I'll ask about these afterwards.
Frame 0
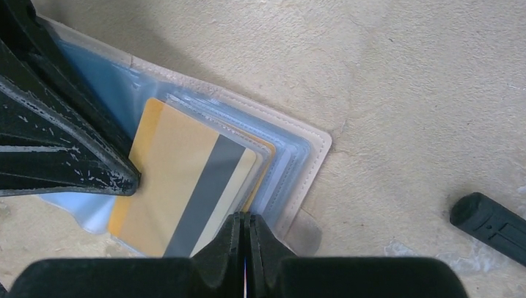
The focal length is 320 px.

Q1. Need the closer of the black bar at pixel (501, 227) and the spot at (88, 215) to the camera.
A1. black bar at pixel (501, 227)

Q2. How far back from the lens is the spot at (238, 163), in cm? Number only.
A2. 14.6

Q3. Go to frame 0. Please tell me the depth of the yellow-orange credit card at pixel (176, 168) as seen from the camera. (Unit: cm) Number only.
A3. 14.9

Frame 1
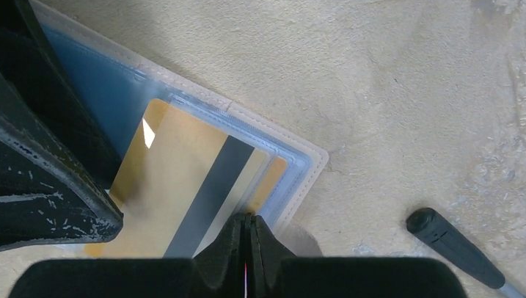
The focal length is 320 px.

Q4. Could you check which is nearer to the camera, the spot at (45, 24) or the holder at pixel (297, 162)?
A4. spot at (45, 24)

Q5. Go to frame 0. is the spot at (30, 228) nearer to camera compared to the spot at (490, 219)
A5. No.

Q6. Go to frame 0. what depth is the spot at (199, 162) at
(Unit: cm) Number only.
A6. 14.7

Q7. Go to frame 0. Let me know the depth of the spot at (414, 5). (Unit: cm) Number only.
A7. 13.6

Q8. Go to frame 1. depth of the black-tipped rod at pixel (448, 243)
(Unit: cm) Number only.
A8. 18.7

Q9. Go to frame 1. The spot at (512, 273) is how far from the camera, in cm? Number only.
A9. 22.1

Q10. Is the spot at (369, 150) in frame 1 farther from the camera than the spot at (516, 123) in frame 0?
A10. Yes.

